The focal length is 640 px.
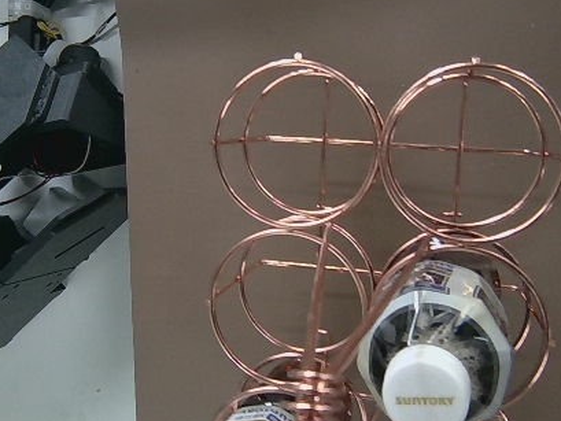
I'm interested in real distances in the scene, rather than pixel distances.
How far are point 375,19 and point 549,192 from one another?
0.176m

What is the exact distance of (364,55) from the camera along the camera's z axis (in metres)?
0.480

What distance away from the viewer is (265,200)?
0.497 meters

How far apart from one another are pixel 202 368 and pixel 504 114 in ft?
0.982

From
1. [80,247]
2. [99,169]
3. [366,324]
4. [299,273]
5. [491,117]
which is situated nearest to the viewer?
[366,324]

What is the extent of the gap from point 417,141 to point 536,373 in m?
0.181

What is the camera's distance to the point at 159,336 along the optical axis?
0.518 m

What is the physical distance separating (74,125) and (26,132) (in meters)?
0.037

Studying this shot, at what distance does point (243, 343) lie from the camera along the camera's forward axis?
50.5cm

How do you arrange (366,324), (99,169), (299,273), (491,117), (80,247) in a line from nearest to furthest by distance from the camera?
(366,324) → (491,117) → (299,273) → (80,247) → (99,169)

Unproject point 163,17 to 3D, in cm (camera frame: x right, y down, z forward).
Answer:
(-9.4, -15.5, 50.8)

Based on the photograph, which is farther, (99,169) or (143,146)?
(99,169)

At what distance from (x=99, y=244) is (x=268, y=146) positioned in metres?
0.209

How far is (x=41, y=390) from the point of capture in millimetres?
655

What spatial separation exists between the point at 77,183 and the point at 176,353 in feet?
0.715

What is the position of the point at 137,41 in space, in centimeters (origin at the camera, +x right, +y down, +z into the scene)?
(-11.6, -13.7, 51.2)

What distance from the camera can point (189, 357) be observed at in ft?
1.686

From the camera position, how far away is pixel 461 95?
0.468m

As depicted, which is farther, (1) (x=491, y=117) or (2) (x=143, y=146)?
(2) (x=143, y=146)

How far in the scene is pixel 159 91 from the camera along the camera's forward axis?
0.511m

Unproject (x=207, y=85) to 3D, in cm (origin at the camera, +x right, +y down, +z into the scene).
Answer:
(-5.8, -9.9, 50.3)

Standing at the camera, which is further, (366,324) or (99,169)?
(99,169)

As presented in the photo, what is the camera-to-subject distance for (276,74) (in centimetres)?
49.3
